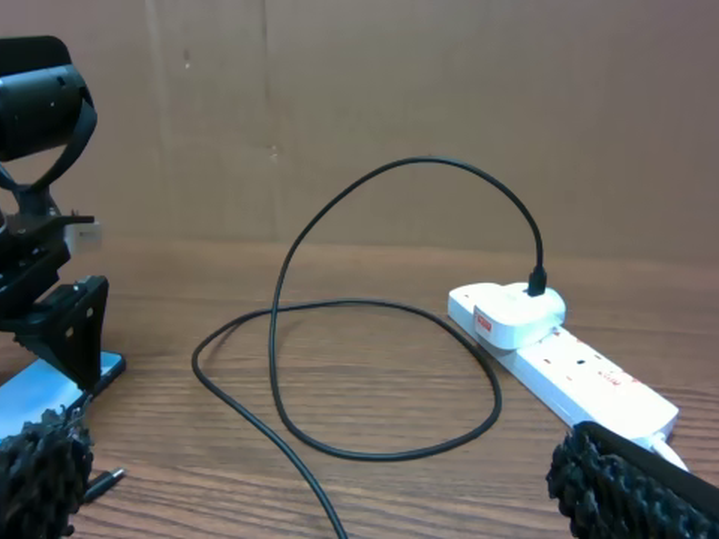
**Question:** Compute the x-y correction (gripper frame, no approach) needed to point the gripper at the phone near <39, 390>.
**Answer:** 0.230 m to the left / 0.172 m down

